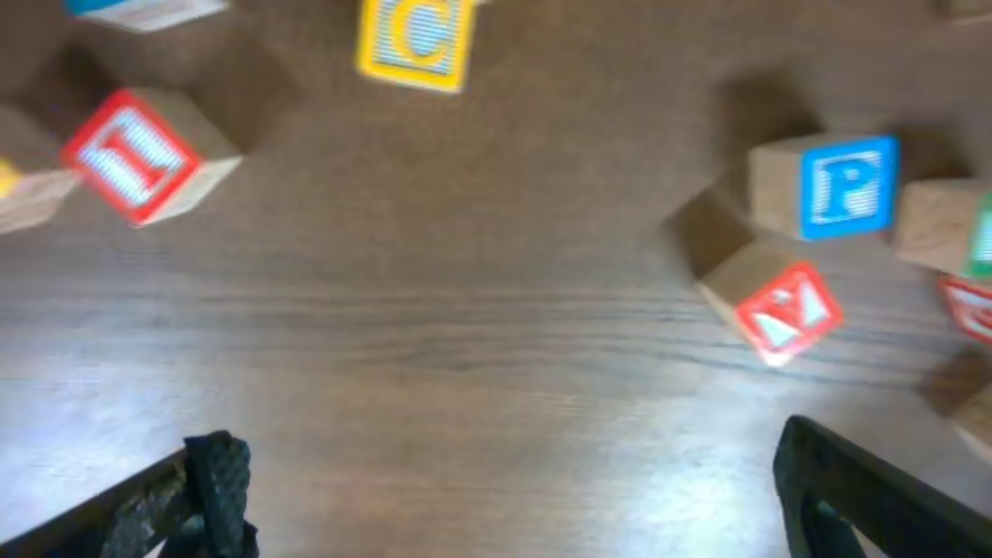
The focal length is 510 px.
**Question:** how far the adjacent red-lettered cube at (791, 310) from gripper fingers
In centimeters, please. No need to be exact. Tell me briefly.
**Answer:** Roughly 14 cm.

